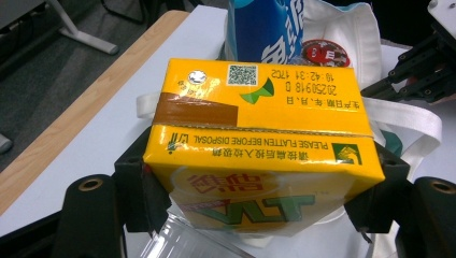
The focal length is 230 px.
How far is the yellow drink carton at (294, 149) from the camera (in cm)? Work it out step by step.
Actual size ≈ 6.5 cm
Opposite edges: (148, 142), (377, 154)
Apparent size = √((377 − 148)² + (154 − 142)²) = 229 px
Depth = focal length × actual size ÷ apparent size = 230 × 6.5 ÷ 229 = 6.5 cm
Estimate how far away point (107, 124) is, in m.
0.353
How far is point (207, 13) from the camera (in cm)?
48.4
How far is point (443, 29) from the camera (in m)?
0.226
